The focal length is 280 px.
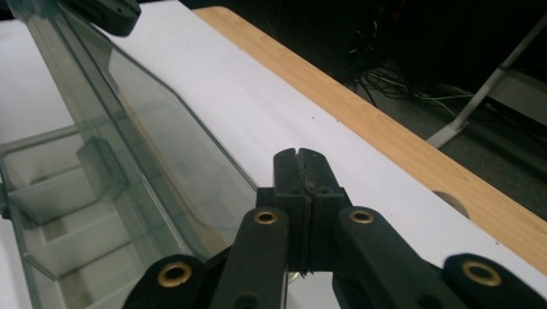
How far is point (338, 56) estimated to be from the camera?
1.48 metres

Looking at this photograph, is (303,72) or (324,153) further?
(303,72)

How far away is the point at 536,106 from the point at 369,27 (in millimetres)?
879

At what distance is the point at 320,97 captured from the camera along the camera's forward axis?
41.3 cm

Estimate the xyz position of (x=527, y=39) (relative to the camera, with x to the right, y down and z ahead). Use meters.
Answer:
(1.015, -0.461, 1.116)

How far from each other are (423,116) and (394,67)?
20.11 inches

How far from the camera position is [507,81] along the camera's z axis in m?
1.27

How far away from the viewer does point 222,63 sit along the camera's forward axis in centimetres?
39.8

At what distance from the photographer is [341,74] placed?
5.176 feet

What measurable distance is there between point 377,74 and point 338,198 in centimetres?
193.4

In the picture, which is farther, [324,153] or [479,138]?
[479,138]

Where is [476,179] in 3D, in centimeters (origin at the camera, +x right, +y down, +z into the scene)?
(25.1, 3.1, 34.3)

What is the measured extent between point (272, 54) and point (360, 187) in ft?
0.97

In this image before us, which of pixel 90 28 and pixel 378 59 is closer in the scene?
pixel 90 28

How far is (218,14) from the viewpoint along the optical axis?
0.55 metres

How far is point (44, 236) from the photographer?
8.01 inches

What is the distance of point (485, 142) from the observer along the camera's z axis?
4.938 ft
